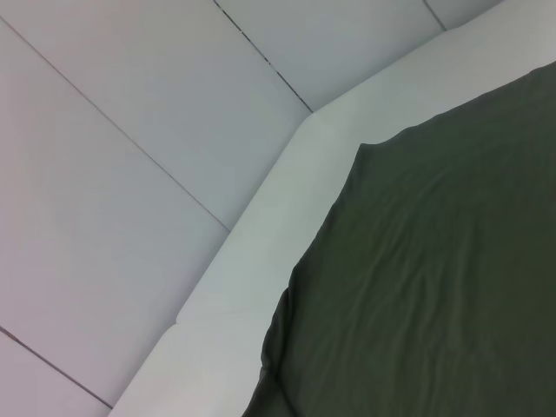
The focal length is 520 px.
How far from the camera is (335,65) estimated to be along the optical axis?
3.691 ft

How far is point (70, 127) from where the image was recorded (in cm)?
89.9

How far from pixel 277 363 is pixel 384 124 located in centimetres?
45.2

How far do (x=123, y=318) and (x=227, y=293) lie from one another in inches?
8.00

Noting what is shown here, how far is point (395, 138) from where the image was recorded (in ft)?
2.465

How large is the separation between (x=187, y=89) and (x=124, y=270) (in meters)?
0.385

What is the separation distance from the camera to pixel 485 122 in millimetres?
604

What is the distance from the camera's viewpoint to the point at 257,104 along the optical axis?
1.165 meters

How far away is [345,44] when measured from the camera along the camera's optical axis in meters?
1.075

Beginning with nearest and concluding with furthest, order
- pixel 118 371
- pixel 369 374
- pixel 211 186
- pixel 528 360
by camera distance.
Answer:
pixel 528 360
pixel 369 374
pixel 118 371
pixel 211 186

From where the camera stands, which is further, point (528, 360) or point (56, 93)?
point (56, 93)

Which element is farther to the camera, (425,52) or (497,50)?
(425,52)

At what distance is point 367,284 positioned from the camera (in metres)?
0.545

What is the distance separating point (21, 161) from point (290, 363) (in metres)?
0.568

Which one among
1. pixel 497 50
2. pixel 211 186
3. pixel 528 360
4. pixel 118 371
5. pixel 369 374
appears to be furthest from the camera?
pixel 211 186

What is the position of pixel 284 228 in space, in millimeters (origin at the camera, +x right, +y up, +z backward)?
(3, -29, -839)

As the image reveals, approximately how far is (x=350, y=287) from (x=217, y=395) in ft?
0.673

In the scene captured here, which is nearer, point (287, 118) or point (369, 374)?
point (369, 374)

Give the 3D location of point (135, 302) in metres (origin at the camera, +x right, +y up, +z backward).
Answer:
(-0.255, -0.159, -0.913)

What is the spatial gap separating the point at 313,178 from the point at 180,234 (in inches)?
10.92

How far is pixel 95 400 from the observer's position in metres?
0.844

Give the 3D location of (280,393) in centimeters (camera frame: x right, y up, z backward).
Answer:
(-0.3, -17.3, -50.2)

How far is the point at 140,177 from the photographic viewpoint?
3.155 ft
